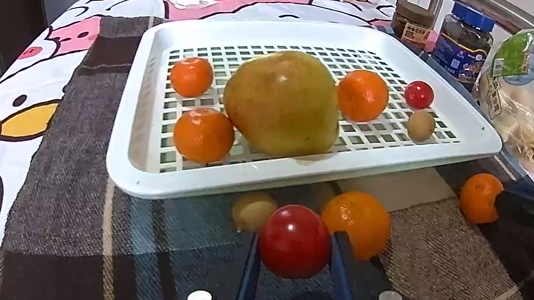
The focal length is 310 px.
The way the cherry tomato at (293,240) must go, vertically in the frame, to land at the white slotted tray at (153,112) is up.
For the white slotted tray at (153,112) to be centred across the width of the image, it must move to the right.
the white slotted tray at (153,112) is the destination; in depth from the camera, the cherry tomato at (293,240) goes farther
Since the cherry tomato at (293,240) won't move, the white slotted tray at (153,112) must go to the right in the image to meet it.
